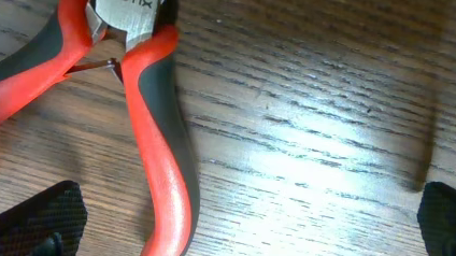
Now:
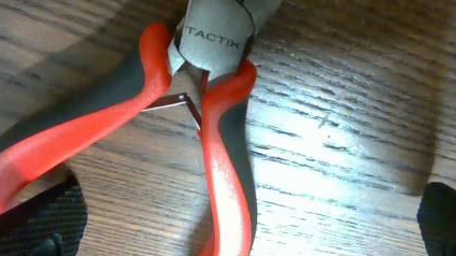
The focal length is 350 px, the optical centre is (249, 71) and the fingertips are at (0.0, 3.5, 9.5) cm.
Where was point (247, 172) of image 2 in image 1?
[182, 141]
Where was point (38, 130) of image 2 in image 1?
out of view
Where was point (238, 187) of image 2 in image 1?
[170, 157]
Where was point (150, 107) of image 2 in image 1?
[76, 70]
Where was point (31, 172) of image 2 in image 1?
out of view
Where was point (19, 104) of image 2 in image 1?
out of view
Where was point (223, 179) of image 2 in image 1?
[153, 147]
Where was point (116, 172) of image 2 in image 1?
[64, 143]
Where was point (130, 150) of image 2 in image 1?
[75, 120]
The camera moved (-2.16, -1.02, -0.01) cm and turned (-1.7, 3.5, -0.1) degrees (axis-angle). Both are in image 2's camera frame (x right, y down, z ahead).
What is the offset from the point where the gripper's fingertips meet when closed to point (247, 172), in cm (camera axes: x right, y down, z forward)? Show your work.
Match in image 1: (182, 141)
Lens distortion: small
Corrected for the turn = (182, 141) rotated by (1.7, -3.5, 0.1) degrees = (160, 131)
Parallax in x = 160 - 247 = -87 px
Pixels from centre = 160 - 249 = -89 px
Depth = (focal length × move right - pixels from centre × move ahead) / parallax = (350 × (-2.16) - (-89) × (-0.01)) / (-87) = (-756 - 0.89) / (-87) = -756.89 / (-87) = 8.7 cm
Right of the camera = (x - centre x) × depth / focal length = (247 - 249) × 8.7 / 350 = 0.0 cm
Down from the camera = (y - centre y) × depth / focal length = (172 - 71) × 8.7 / 350 = 2.5 cm
From the fingertips = (right, down, depth) - fingertips = (0.0, 2.5, 8.7) - (0.0, 3.5, 9.5) = (0.0, -1.0, -0.8) cm
Between the fingers? maybe
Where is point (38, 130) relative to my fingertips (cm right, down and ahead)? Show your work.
Match in image 1: out of view, so can't triangulate
Depth by eye ≈ 7.5 cm
Right of the camera = (x - centre x) × depth / focal length = (38 - 249) × 7.5 / 350 = -4.5 cm
Down from the camera = (y - centre y) × depth / focal length = (130 - 71) × 7.5 / 350 = 1.3 cm
From the fingertips = (right, down, depth) - fingertips = (-4.5, 1.3, 7.5) - (0.0, 3.5, 9.5) = (-4.5, -2.2, -2.0) cm
Between the fingers? no
